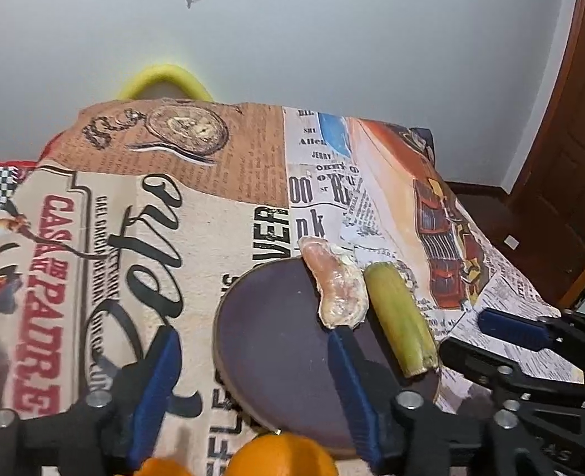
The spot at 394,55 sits 50.4 inches from the camera.
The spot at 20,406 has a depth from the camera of 6.2 inches.
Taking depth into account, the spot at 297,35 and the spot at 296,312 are 46.4 inches apart.
